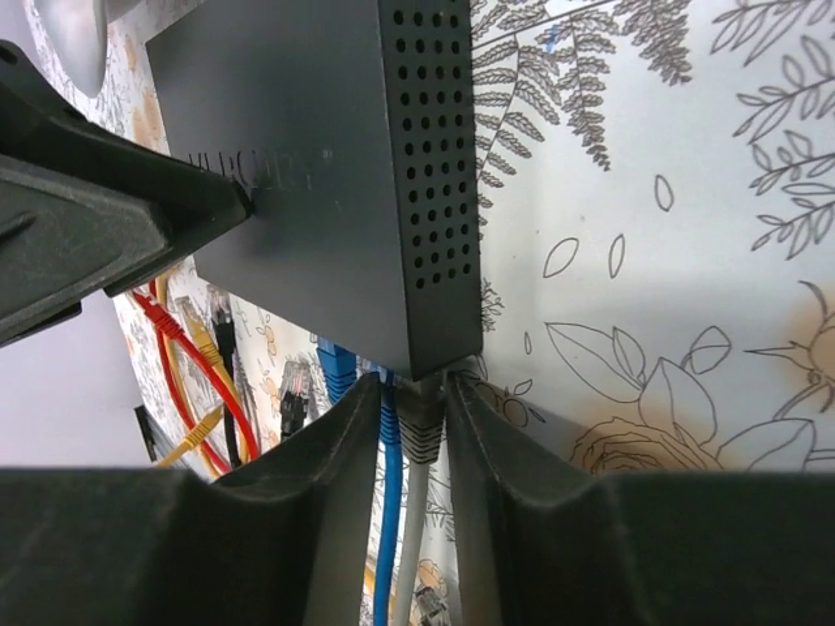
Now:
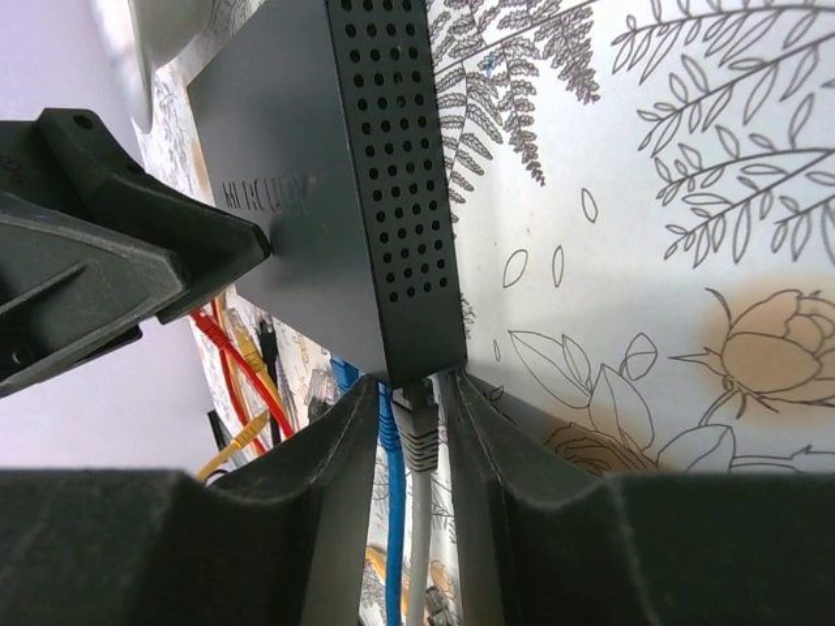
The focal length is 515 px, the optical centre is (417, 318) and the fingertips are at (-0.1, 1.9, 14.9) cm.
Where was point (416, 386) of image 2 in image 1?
[430, 378]
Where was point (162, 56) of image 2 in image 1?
[116, 7]
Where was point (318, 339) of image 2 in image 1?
[309, 326]
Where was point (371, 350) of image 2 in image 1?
[383, 338]
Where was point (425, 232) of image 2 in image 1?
[454, 216]
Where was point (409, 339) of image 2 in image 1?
[430, 329]
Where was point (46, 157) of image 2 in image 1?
out of view
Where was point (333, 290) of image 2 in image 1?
[340, 274]
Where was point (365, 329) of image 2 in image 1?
[380, 316]
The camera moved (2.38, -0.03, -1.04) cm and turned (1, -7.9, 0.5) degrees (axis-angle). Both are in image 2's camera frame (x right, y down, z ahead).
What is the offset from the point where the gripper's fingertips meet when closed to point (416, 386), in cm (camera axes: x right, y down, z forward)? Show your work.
Match in image 1: (430, 378)
Lens distortion: small
With the camera's turn undone = (430, 378) rotated by (-1, 7.9, -0.5) degrees = (502, 388)
Disparity in x = 502 - 416 = 86 px
Pixels from centre = 502 - 417 = 85 px
Depth = (focal length · move right - pixels from centre · move ahead) / disparity = (515 · 2.38 - 85 · (-1.04)) / 86 = (1225.7 - (-88.4)) / 86 = 1314.1 / 86 = 15.3 cm
Right of the camera = (x - centre x) · depth / focal length = (416 - 417) · 15.3 / 515 = 0.0 cm
Down from the camera = (y - centre y) · depth / focal length = (386 - 318) · 15.3 / 515 = 2.0 cm
Offset = (right, down, depth) - fingertips = (0.0, 2.0, 15.3) - (-0.1, 1.9, 14.9) = (0.1, 0.1, 0.4) cm
Between the fingers? yes
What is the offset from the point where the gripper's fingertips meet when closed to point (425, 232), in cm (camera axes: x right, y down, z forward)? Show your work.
Match in image 1: (454, 216)
Lens distortion: small
With the camera's turn undone = (454, 216) rotated by (-1, 7.9, -0.5) degrees = (525, 223)
Disparity in x = 525 - 425 = 100 px
Pixels from centre = 525 - 417 = 108 px
Depth = (focal length · move right - pixels from centre · move ahead) / disparity = (515 · 2.38 - 108 · (-1.04)) / 100 = (1225.7 - (-112.32)) / 100 = 1338.02 / 100 = 13.4 cm
Right of the camera = (x - centre x) · depth / focal length = (425 - 417) · 13.4 / 515 = 0.2 cm
Down from the camera = (y - centre y) · depth / focal length = (232 - 318) · 13.4 / 515 = -2.2 cm
Offset = (right, down, depth) - fingertips = (0.2, -2.2, 13.4) - (-0.1, 1.9, 14.9) = (0.3, -4.1, -1.5) cm
Between the fingers? no
